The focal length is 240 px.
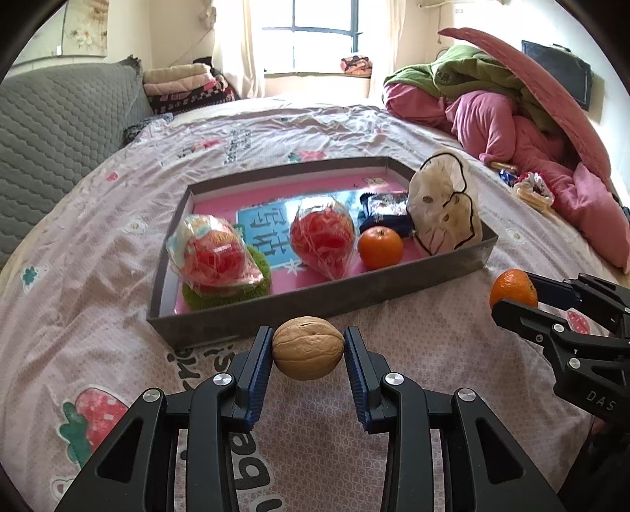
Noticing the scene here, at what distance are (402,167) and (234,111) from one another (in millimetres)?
1011

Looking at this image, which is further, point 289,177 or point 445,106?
point 445,106

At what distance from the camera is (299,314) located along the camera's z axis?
6.35 inches

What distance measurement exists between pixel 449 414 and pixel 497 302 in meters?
0.098

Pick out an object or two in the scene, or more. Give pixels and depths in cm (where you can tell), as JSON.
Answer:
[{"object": "walnut", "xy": [308, 349], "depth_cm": 10.0}, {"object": "grey tray", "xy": [315, 303], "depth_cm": 15.8}, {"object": "green knitted mat", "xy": [236, 295], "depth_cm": 15.5}, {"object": "thin plastic bag", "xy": [445, 209]}, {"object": "dark blue snack packet", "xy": [384, 211], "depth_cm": 22.3}, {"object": "pink bed sheet", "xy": [99, 276]}]

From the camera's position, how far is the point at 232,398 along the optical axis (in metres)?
0.073

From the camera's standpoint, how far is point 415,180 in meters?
0.192

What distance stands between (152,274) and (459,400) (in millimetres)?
255

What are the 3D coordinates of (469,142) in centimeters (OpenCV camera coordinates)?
(46.8, -37.6, 53.3)

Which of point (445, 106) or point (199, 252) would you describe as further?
point (445, 106)

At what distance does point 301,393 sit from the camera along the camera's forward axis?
0.130 m

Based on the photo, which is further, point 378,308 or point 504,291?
point 378,308

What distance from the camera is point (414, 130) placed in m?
0.545

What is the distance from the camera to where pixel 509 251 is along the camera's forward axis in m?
0.221

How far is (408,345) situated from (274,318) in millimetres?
92

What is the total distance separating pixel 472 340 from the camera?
14.7 centimetres

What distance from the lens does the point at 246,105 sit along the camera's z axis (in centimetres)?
107.3

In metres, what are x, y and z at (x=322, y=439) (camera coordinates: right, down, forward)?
(0.006, 0.094, 0.111)
